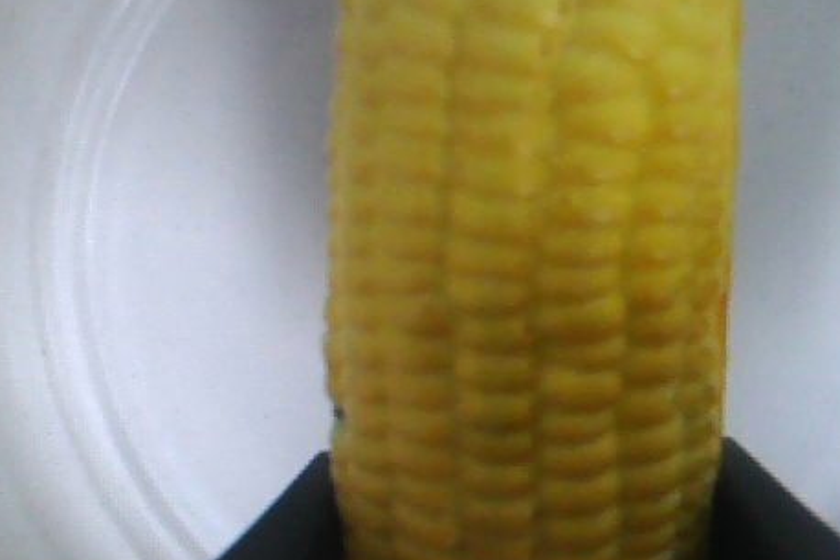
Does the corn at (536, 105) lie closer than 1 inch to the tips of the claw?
nope
